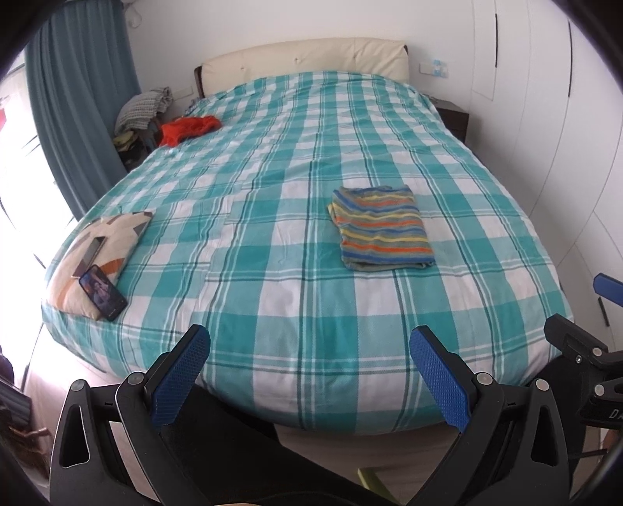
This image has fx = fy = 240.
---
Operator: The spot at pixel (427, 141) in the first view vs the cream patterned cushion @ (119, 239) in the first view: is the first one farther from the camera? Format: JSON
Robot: {"result": true}
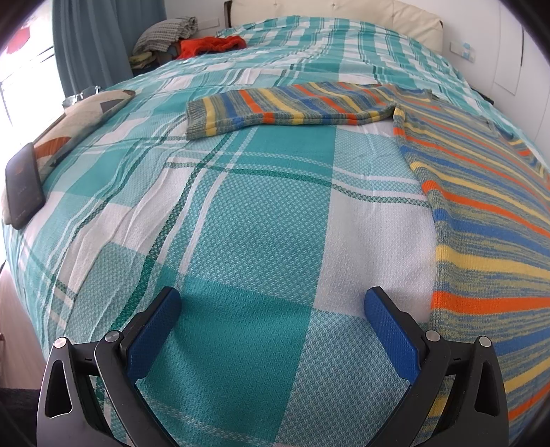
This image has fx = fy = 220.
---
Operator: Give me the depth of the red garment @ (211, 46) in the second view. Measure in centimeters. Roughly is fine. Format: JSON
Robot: {"result_cm": 89}
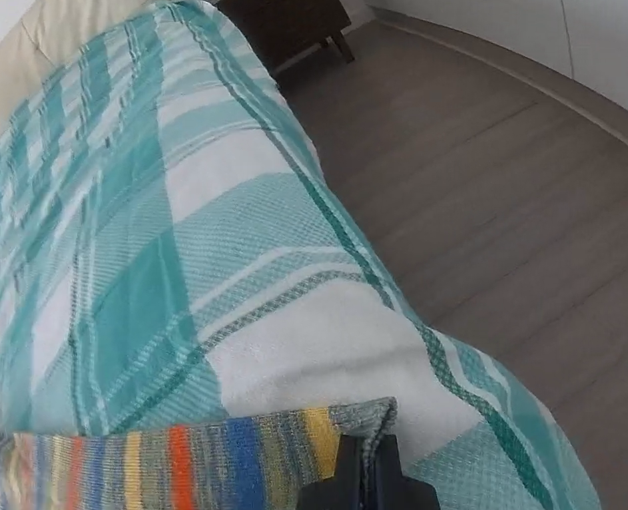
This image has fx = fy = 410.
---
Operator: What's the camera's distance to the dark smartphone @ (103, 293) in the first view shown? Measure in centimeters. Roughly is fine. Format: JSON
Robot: {"result_cm": 43}
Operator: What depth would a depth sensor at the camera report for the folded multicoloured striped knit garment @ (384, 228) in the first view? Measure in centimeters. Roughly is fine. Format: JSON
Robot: {"result_cm": 50}
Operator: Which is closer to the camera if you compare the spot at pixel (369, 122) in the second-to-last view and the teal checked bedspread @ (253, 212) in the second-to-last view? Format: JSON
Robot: {"result": "teal checked bedspread @ (253, 212) in the second-to-last view"}
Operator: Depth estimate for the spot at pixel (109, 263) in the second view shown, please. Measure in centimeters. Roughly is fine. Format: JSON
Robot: {"result_cm": 11}
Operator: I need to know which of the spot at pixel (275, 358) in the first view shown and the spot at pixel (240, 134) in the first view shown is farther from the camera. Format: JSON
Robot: {"result": "spot at pixel (240, 134) in the first view shown"}
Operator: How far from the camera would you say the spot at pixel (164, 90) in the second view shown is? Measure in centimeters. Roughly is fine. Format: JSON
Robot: {"result_cm": 34}
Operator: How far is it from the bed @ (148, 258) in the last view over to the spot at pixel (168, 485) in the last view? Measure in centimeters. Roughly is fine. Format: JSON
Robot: {"result_cm": 12}
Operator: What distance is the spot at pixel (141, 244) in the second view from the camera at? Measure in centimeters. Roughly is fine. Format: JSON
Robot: {"result_cm": 12}
